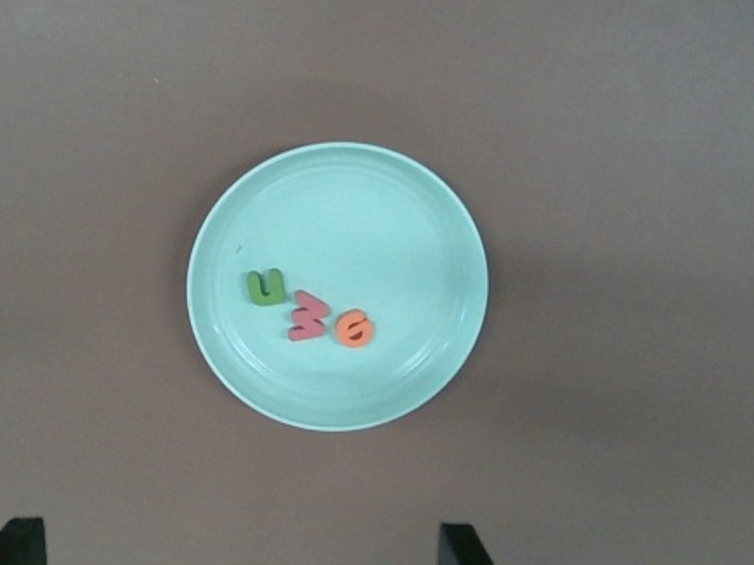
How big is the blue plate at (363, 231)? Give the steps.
True size ≈ 19.7 cm
Edges: (188, 286), (486, 286)
Size in the image = 486 − 188 = 298 px
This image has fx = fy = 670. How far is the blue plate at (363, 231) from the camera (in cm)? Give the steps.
Distance = focal length × true size ÷ size in the image = 670 × 19.7 ÷ 298 = 44.3 cm
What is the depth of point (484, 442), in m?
0.500
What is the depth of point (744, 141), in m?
0.437
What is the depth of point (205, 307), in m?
0.458
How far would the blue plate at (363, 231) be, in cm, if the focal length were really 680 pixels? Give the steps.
Distance = focal length × true size ÷ size in the image = 680 × 19.7 ÷ 298 = 45.0 cm
